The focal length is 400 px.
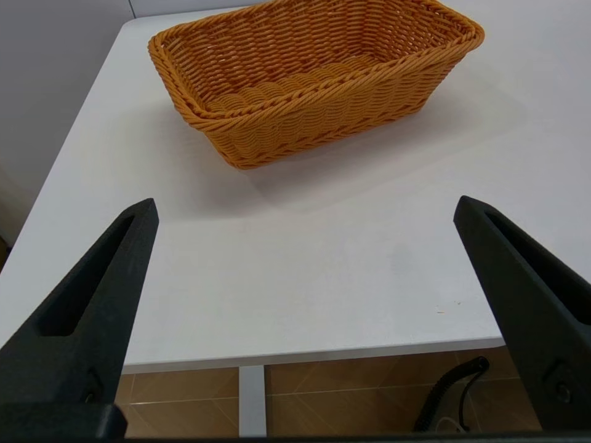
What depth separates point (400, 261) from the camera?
0.317 m

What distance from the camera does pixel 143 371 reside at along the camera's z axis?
279 mm

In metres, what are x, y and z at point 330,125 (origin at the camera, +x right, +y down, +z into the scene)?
(0.034, -0.093, 0.386)

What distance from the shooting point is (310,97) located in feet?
1.071

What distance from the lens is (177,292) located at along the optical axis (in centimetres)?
31.0

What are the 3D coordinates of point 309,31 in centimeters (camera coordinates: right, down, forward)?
(1.8, -23.7, 49.7)

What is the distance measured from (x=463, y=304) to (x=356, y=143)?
197 mm

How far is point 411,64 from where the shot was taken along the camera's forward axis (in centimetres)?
35.0

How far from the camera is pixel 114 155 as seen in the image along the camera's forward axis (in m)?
0.422

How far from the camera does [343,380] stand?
86.3 centimetres

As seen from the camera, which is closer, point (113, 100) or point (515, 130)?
point (515, 130)

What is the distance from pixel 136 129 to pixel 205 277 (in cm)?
22.8

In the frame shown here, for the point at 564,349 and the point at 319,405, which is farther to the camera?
the point at 319,405

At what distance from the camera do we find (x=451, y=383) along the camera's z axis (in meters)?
0.760

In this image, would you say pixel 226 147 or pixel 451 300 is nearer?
pixel 451 300

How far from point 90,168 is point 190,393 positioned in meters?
0.678

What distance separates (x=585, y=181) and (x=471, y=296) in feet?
0.556
